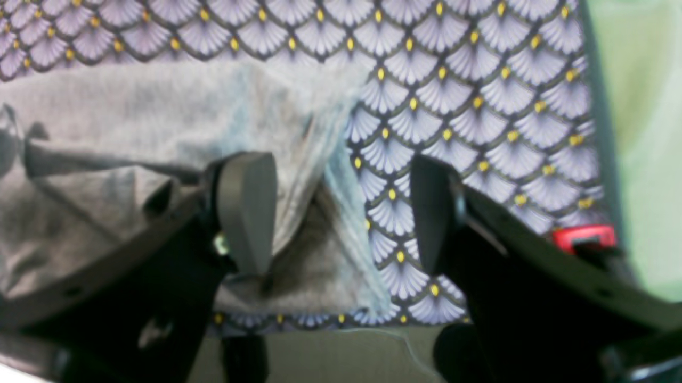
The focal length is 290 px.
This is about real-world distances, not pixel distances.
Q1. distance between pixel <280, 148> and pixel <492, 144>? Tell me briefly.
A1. About 13.2 cm, straight-line.

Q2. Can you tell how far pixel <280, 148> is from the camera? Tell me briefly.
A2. About 17.3 cm from the camera.

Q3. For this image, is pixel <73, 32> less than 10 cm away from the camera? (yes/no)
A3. No

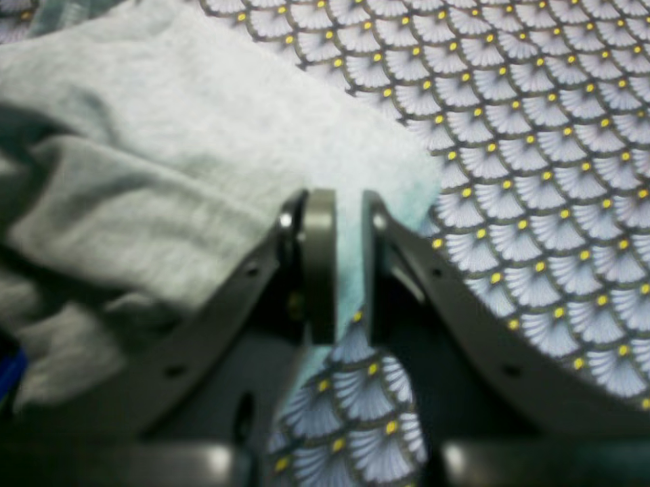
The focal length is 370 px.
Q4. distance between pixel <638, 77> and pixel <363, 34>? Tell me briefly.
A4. About 19.6 cm, straight-line.

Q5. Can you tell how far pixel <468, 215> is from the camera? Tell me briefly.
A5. About 21.6 cm from the camera.

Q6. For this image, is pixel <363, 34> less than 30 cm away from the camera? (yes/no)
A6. Yes

